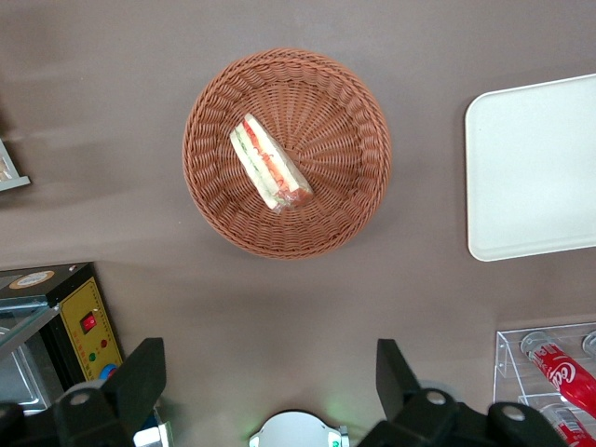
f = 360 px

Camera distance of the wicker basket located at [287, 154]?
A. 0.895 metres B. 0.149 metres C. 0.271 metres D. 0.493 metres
D. 0.493 metres
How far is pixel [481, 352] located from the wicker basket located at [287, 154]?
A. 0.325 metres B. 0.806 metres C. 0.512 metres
C. 0.512 metres
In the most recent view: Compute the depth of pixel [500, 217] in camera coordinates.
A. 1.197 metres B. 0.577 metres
B. 0.577 metres
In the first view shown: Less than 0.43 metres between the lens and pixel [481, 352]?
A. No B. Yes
A. No
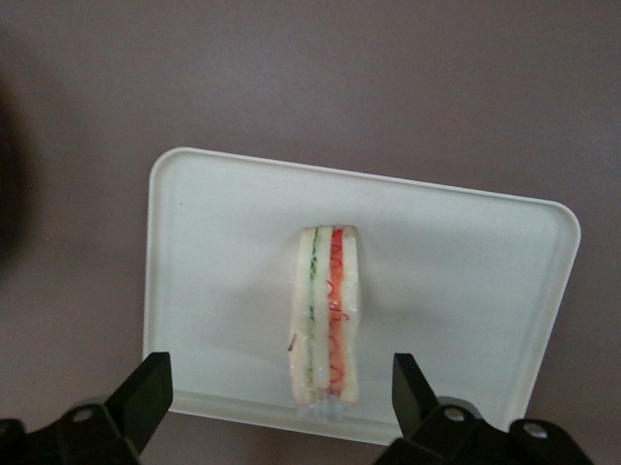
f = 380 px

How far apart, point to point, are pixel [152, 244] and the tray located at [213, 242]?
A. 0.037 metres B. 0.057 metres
B. 0.057 metres
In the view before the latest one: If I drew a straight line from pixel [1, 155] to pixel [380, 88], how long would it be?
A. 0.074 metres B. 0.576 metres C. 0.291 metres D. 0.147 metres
B. 0.576 metres
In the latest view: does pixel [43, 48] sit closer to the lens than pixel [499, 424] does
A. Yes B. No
A. Yes
